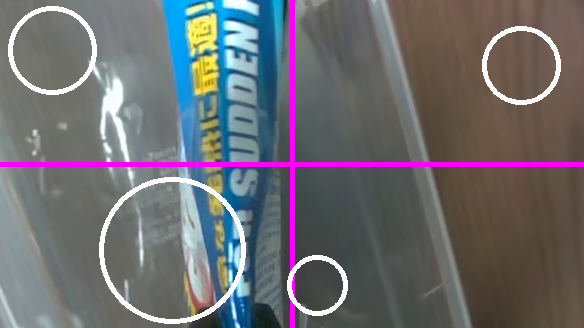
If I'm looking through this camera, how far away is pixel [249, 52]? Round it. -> 3 inches
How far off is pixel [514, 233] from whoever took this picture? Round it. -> 12 inches
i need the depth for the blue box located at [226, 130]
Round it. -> 3 inches
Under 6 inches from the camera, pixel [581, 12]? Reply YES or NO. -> NO
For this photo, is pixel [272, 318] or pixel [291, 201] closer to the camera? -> pixel [272, 318]
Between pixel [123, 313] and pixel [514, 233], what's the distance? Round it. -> 9 inches
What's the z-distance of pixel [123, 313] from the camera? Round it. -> 8 inches
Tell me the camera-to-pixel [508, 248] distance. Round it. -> 12 inches
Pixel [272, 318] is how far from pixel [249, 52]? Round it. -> 2 inches
